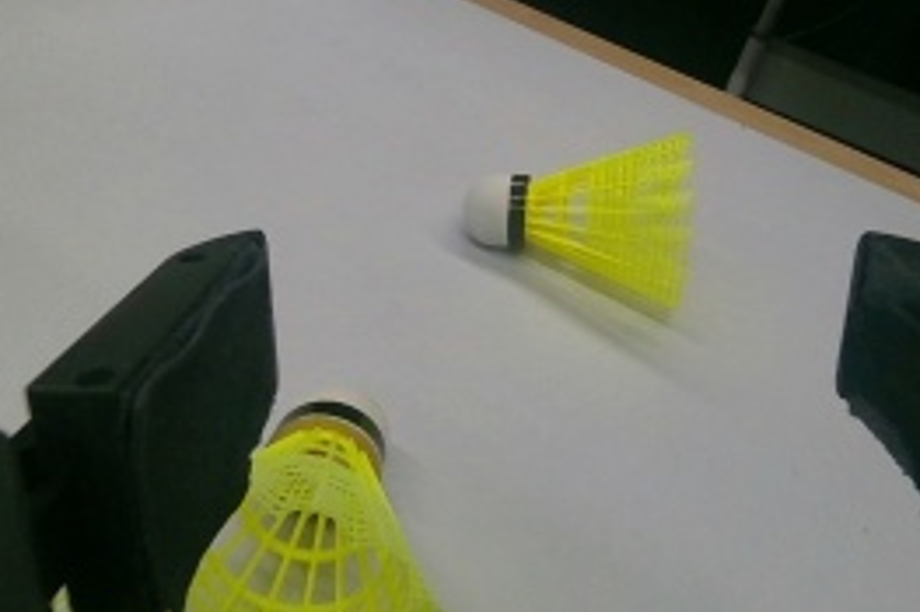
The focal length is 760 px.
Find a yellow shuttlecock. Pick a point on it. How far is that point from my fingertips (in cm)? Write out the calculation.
Where the fingertips would meet: pixel (552, 267), depth ≈ 11.2 cm
Yellow shuttlecock: pixel (599, 215), depth ≈ 25.9 cm
Ahead = object depth - fingertip depth = 25.9 - 11.2 = 14.7 cm
Right of the fingertips ≈ 2.8 cm
Down from the fingertips ≈ -0.9 cm
Total distance = √(ahead² + right² + down²) = √(14.7² + 2.8² + (-0.9)²) = 15.0 cm
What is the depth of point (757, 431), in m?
0.237
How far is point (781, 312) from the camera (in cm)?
29.5
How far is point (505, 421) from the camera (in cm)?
21.7
